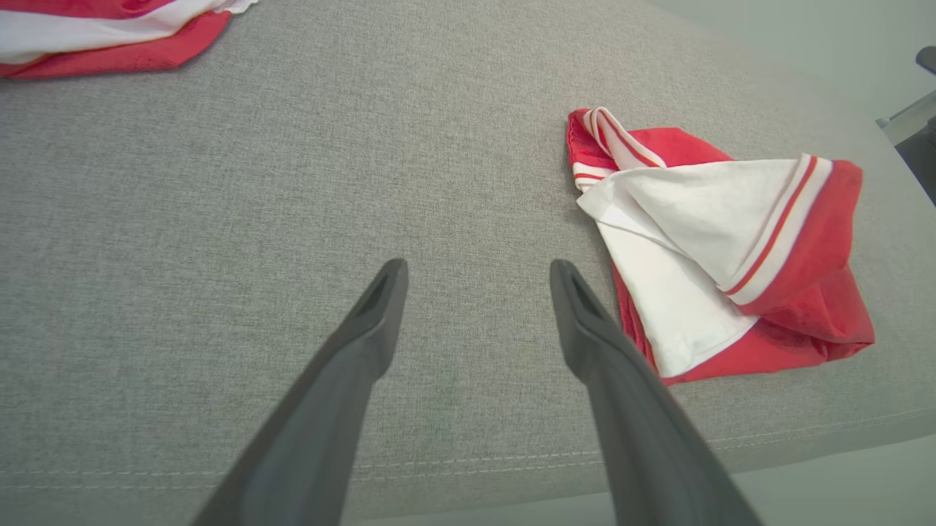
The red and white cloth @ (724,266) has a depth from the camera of 0.211m.
